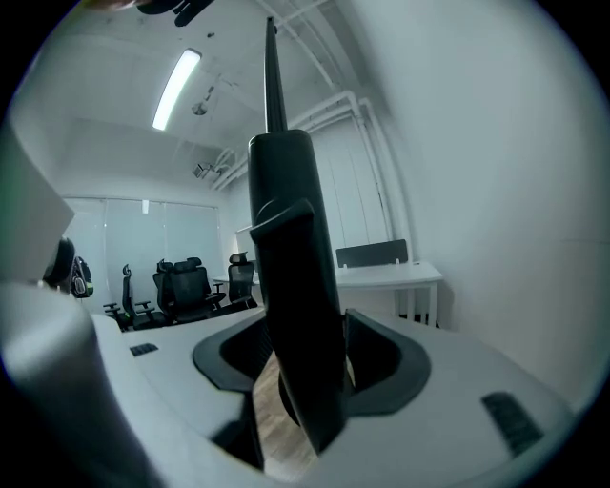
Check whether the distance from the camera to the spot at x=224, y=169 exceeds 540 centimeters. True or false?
False
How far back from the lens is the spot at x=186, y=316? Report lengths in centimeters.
131.6 centimeters or so.
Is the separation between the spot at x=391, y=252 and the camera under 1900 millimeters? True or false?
True
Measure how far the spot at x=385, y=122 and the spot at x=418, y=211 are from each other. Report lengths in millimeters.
roughly 1209 millimeters
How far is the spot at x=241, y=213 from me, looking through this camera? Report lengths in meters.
Estimated at 3.034 meters.
